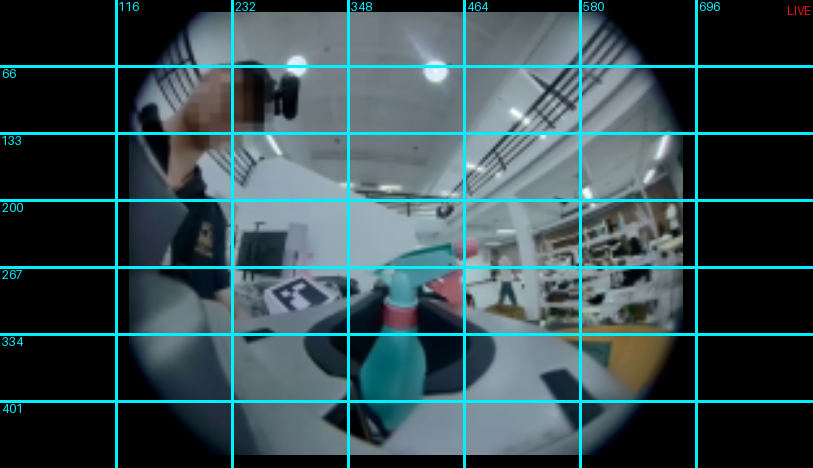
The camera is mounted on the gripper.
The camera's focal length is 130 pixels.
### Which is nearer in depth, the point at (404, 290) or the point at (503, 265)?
The point at (404, 290).

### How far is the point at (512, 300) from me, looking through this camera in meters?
2.40 m.

